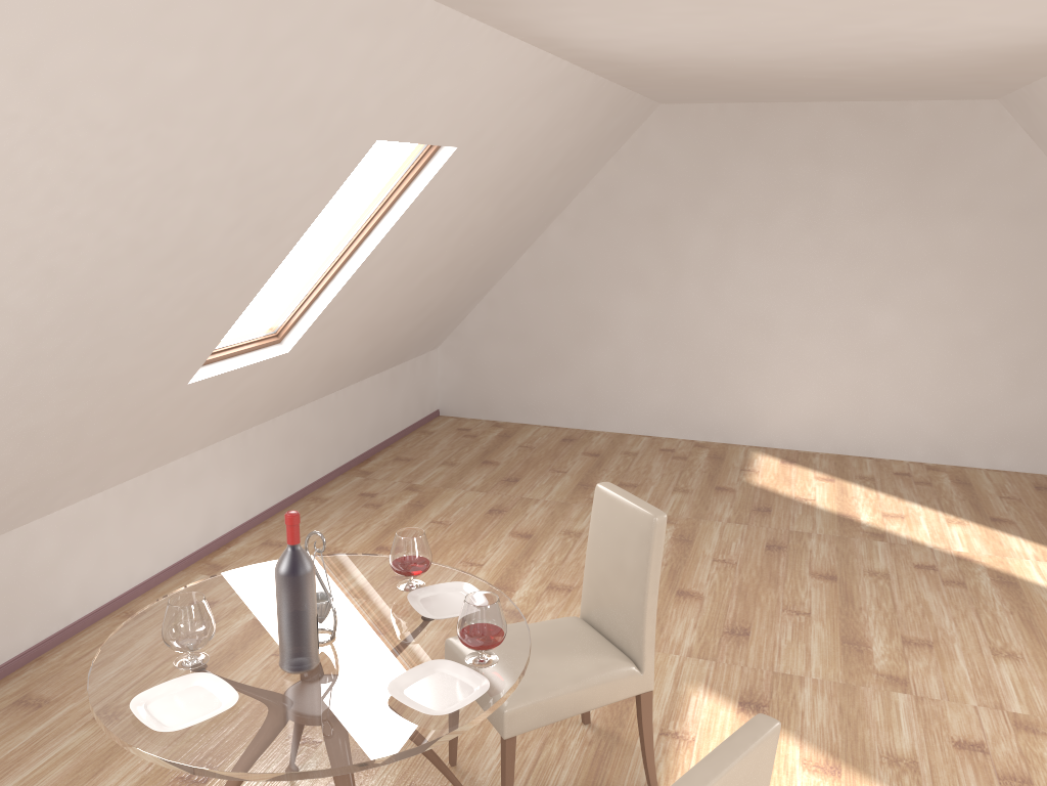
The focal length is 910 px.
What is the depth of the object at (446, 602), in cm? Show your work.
Endpoints: (407, 599), (477, 588)
Physical span ≈ 21.6 cm
Apparent span = sqrt((477 - 407)^2 + (599 - 588)^2) = 71 px
Distance from the camera = focal length * physical span / apparent span = 910 * 21.6 / 71 = 276.8 cm
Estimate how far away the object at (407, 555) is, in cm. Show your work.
Endpoints: (411, 526), (411, 590)
Physical span ≈ 20.3 cm
Apparent span = 590 - 526 = 64 px
Distance from the camera = focal length * physical span / apparent span = 910 * 20.3 / 64 = 288.6 cm
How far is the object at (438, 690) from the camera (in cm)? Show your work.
Endpoints: (388, 689), (489, 682)
Physical span ≈ 25.8 cm
Apparent span = sqrt((489 - 388)^2 + (689 - 682)^2) = 101 px
Distance from the camera = focal length * physical span / apparent span = 910 * 25.8 / 101 = 232.5 cm
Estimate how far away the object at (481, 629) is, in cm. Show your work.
Endpoints: (481, 590), (481, 668)
Physical span ≈ 20.9 cm
Apparent span = 668 - 590 = 78 px
Distance from the camera = focal length * physical span / apparent span = 910 * 20.9 / 78 = 243.8 cm
